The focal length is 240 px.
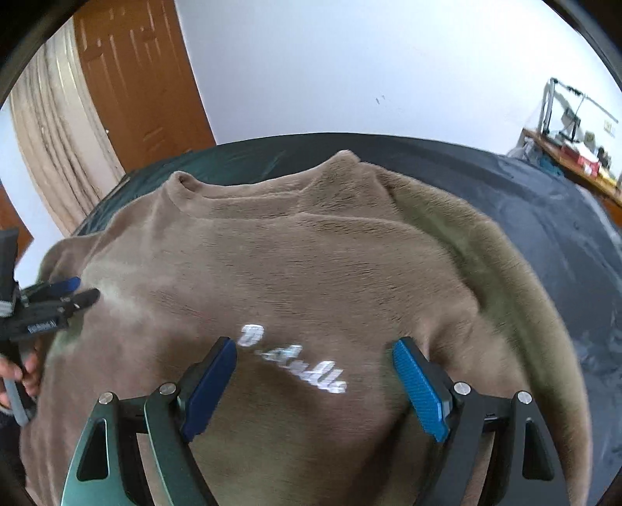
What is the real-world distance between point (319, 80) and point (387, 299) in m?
1.400

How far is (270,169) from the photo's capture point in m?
0.296

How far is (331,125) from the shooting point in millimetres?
1232

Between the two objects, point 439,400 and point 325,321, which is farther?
point 325,321

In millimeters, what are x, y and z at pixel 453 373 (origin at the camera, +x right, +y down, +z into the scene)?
(71, 51, 101)

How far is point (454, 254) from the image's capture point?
14.2 cm

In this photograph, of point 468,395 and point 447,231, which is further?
point 447,231

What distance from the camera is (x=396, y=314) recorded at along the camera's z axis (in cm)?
12.1

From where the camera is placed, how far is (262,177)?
28.3 cm

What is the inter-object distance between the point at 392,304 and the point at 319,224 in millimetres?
77

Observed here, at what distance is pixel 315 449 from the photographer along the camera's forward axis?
8.5 centimetres

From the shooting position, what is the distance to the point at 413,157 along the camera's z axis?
27.2 centimetres

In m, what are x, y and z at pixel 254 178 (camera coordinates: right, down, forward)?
(-0.079, -0.122, 0.285)

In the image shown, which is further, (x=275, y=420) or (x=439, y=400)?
(x=275, y=420)

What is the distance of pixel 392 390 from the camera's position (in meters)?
0.098

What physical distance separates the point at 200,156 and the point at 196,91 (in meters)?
1.299

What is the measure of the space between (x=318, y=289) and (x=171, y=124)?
151.4 cm
